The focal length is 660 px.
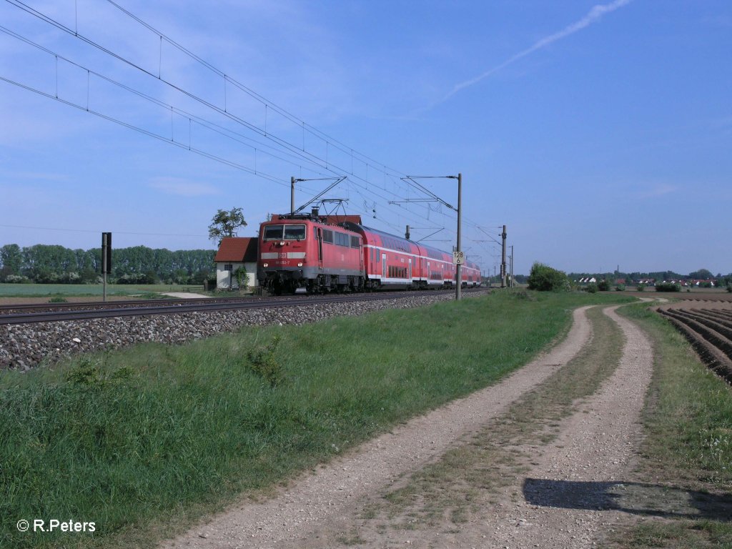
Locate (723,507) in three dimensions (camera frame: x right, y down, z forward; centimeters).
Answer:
(309, 201, 572)

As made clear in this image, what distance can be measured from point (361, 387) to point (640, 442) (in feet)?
13.9

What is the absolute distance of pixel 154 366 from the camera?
9594mm

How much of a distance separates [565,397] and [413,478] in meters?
5.60

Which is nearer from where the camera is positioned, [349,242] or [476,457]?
[476,457]

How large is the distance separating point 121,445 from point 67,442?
1.66 feet

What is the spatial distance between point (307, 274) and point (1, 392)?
22992 mm

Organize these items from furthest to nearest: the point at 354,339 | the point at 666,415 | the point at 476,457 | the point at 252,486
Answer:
the point at 354,339 > the point at 666,415 > the point at 476,457 > the point at 252,486

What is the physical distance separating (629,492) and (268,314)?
12.8m

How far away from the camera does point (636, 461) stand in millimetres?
7301

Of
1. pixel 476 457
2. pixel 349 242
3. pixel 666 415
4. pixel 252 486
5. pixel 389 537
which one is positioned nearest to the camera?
pixel 389 537

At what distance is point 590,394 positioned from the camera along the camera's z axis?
1189cm

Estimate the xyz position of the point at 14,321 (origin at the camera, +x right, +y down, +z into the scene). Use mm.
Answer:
(-6502, 866, 12250)

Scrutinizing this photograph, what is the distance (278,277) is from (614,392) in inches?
781

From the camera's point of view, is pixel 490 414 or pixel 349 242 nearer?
pixel 490 414

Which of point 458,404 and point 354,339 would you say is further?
point 354,339

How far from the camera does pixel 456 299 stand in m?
35.8

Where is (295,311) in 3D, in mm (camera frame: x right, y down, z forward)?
(-2081, 1088, 19562)

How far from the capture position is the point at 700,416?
9.55 m

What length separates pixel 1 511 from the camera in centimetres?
504

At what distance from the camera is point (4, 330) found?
10.5 meters

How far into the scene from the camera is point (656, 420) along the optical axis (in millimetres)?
9492

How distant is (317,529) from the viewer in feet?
17.3
